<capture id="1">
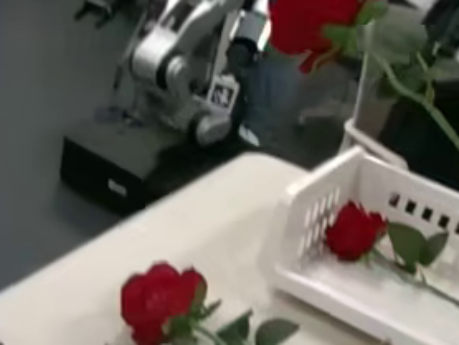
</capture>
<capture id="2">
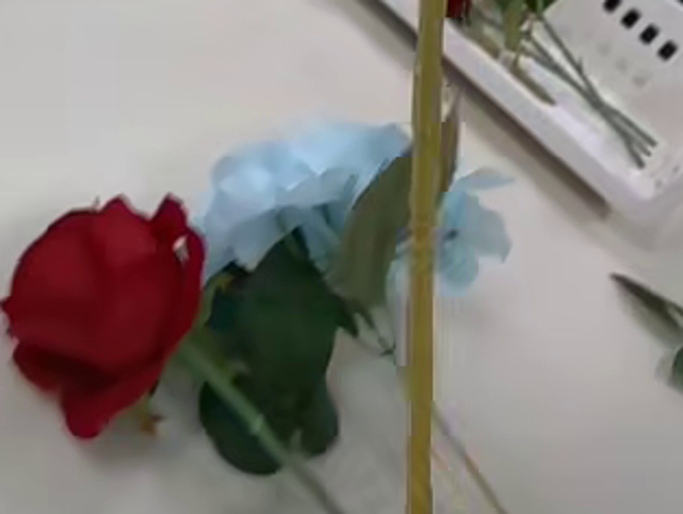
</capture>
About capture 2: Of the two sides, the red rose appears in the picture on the left.
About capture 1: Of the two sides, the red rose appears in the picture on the right.
